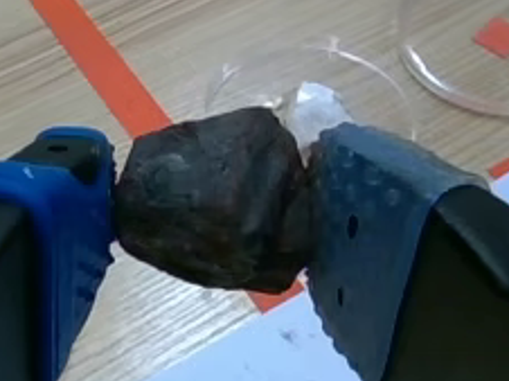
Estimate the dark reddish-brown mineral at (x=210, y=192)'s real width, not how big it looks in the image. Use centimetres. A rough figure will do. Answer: 3 cm.
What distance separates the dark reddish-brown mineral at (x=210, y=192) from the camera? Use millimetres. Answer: 122 mm.
